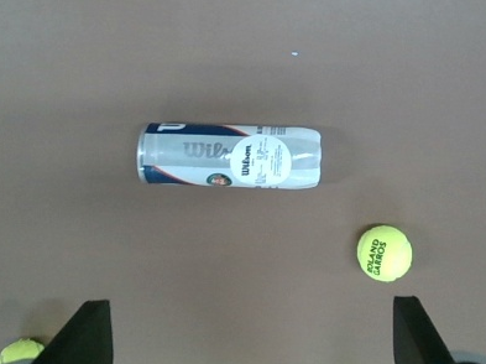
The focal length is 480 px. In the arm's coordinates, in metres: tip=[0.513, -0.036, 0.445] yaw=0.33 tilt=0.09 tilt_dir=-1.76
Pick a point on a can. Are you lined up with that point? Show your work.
Can: pixel (250, 156)
Spot straight below the gripper: (288, 109)
Gap right in the image ≈ -0.042 m
Gap up in the image ≈ -0.044 m
Image right, in the arm's axes = (cos(yaw), sin(yaw)) = (cos(0.33), sin(0.33)) = (0.946, 0.324)
Image up, in the arm's axes = (-sin(yaw), cos(yaw)) = (-0.324, 0.946)
Move = gap right × image right + gap up × image up = -0.042 × (0.946, 0.324) + (-0.044) × (-0.324, 0.946) = (-0.025, -0.055) m
New position = tip + move = (0.513, -0.036) + (-0.025, -0.055) = (0.488, -0.091) m
Distance to move = √((-0.025)² + (-0.055)²) = 0.060 m
Lined up (within 0.02 m)? 0.060 ≥ 0.02, so no
